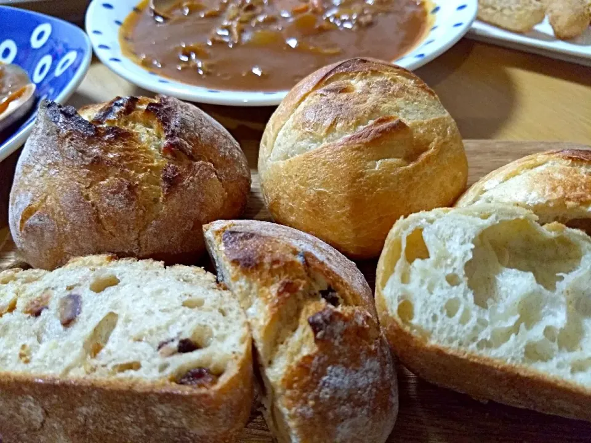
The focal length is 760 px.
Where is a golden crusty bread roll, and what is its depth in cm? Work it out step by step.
Pixel: (124, 181)
Opposite edges: (11, 199), (245, 162)
Apparent size = √((245 - 11)² + (199 - 162)²) = 237 px
Real size ≈ 9.0 cm
Distance from the camera = focal length · real size / apparent size = 760 · 9.0 / 237 = 28.9 cm
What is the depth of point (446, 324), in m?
0.249
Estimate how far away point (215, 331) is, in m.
0.245
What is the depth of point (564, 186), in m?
0.272
